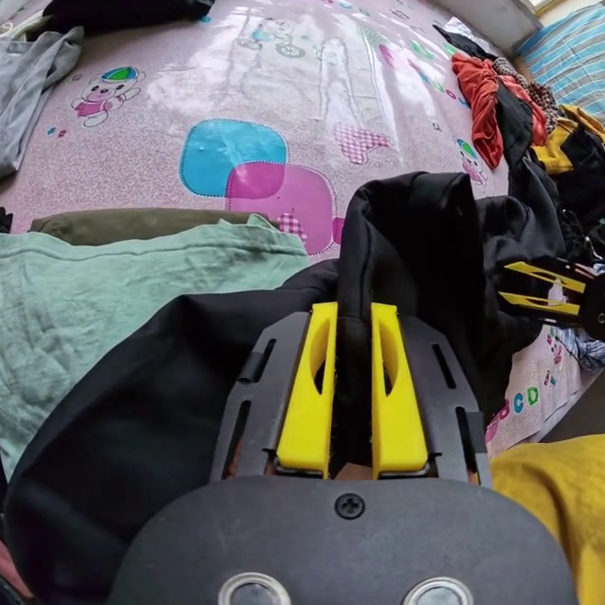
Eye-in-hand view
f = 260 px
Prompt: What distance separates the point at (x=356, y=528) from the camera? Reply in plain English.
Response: Close to 4.0 centimeters.

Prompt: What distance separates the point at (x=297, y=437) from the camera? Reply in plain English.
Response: Close to 6.7 centimeters.

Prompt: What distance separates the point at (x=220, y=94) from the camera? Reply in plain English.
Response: Close to 31.3 centimeters.

